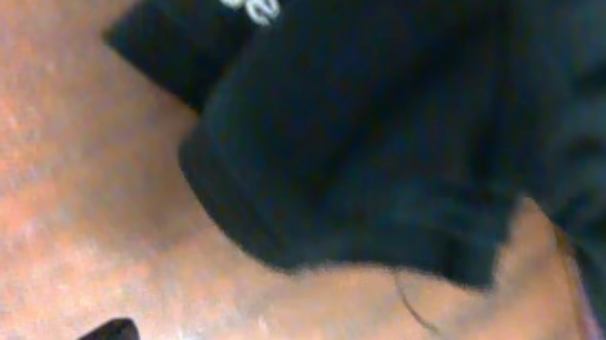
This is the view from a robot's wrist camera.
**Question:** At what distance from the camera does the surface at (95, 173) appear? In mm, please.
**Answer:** Approximately 156 millimeters.

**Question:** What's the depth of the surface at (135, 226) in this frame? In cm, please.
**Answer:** Approximately 15.6 centimeters.

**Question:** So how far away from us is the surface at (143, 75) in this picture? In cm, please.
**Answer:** Approximately 15.6 centimeters.

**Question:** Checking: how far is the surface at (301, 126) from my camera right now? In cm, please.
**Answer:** Approximately 13.1 centimeters.

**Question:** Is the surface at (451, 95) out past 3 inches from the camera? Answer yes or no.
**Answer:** Yes.

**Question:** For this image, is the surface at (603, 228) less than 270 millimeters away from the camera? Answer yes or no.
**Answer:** Yes.

